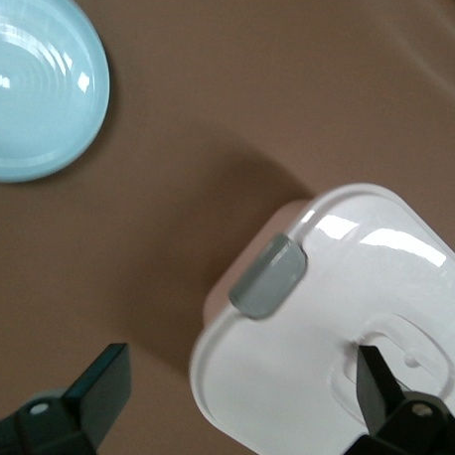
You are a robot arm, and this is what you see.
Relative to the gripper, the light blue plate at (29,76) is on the left.
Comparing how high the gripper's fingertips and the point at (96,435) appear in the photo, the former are higher.
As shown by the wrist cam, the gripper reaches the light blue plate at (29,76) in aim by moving up.
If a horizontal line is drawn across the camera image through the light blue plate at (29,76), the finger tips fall below it.
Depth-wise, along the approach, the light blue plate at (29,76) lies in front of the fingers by 8.1 in.
